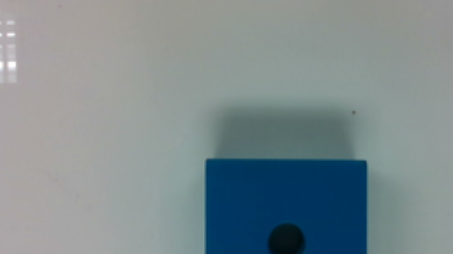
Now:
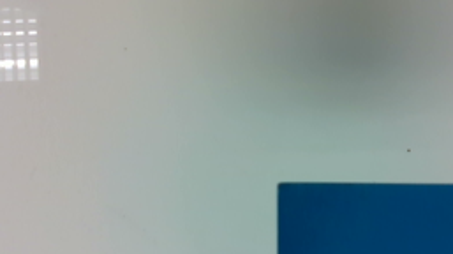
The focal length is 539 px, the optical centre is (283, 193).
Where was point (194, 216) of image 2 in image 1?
[131, 174]
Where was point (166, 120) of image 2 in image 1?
[101, 77]
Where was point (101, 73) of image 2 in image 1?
[34, 28]
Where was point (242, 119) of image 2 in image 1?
[179, 75]
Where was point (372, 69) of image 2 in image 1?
[310, 25]
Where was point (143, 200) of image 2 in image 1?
[78, 158]
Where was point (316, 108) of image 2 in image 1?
[254, 64]
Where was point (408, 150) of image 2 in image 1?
[347, 108]
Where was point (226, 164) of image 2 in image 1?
[163, 122]
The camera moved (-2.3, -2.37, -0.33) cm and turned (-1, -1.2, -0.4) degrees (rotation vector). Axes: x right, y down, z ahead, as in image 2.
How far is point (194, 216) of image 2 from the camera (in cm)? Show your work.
In image 1: (131, 174)
Lens distortion: small
With the camera's turn undone = (131, 174) rotated by (1, 1.2, 0.4) degrees = (143, 164)
Shift in y = 164 - 216 = -52 px
Pixels from centre = 164 - 193 = -29 px
Depth = (focal length * move down - pixels from centre * move ahead) / shift = (539 * (-2.37) - (-29) * (-0.33)) / (-52) = (-1277.43 - 9.57) / (-52) = -1287 / (-52) = 24.8 cm
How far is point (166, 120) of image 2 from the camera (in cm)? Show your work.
In image 1: (101, 77)
Lens distortion: small
With the camera's turn undone = (101, 77) rotated by (1, 1.2, 0.4) degrees = (114, 67)
Shift in y = 67 - 120 = -53 px
Pixels from centre = 67 - 193 = -126 px
Depth = (focal length * move down - pixels from centre * move ahead) / shift = (539 * (-2.37) - (-126) * (-0.33)) / (-53) = (-1277.43 - 41.58) / (-53) = -1319.01 / (-53) = 24.9 cm
